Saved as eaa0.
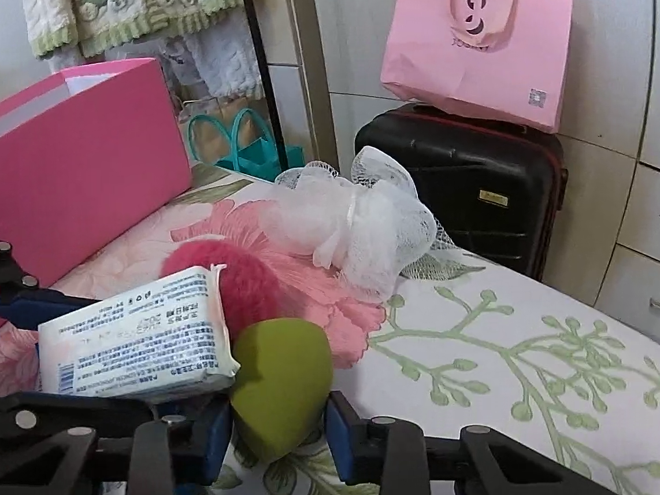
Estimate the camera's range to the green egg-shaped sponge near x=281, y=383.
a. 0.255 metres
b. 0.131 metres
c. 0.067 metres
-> b.
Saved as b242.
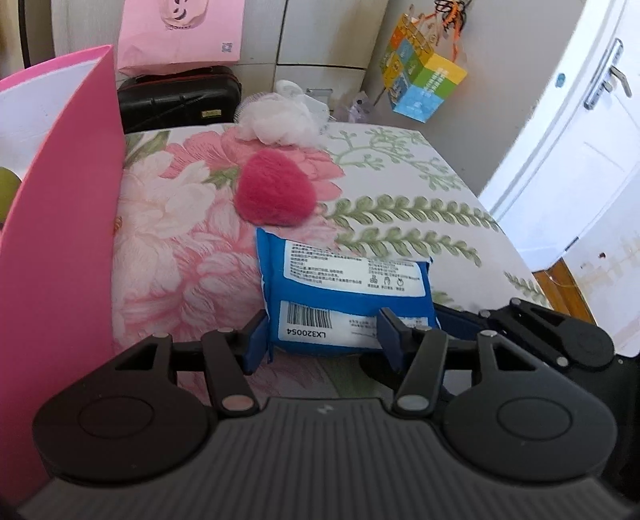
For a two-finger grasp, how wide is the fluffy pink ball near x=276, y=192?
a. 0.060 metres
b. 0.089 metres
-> a.
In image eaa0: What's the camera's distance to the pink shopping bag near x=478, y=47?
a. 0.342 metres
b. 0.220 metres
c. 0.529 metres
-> c.
